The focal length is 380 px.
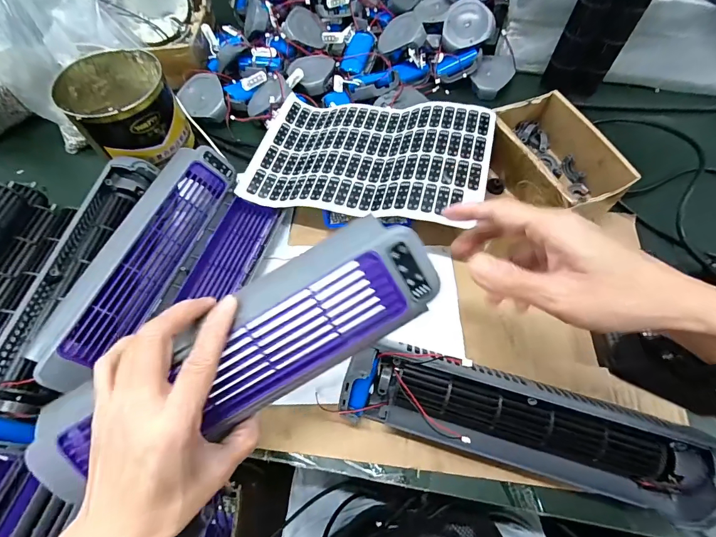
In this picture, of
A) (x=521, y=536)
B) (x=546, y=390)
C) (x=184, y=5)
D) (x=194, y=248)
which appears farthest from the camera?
(x=184, y=5)

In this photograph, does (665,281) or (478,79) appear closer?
(665,281)

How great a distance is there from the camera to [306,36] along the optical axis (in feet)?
2.01

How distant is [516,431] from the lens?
32.0cm

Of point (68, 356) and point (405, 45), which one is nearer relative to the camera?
point (68, 356)

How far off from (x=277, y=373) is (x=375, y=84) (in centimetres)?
44.3

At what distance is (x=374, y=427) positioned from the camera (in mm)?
363

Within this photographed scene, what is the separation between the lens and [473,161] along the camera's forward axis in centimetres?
42.9

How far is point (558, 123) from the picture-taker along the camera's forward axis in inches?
19.69

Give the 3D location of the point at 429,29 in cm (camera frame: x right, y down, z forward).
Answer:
(11.9, -39.9, 62.4)

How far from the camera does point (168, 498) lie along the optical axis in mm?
213

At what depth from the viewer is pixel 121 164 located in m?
0.43

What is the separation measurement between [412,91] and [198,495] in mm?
539

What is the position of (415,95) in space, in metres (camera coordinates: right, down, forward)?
(0.084, -0.254, 0.548)

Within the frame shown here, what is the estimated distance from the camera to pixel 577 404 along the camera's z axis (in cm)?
30.9

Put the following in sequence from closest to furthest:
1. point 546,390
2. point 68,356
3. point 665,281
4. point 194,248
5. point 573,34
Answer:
point 665,281 → point 546,390 → point 68,356 → point 194,248 → point 573,34

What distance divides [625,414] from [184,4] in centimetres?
78.4

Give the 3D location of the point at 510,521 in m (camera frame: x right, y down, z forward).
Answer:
(0.201, 0.332, 0.491)

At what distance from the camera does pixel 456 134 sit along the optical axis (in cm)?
45.0

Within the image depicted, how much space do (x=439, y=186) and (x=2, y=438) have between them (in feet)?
1.49

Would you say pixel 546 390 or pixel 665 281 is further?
pixel 546 390

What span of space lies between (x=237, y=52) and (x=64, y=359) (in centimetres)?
46.0

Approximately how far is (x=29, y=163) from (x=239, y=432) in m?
0.53
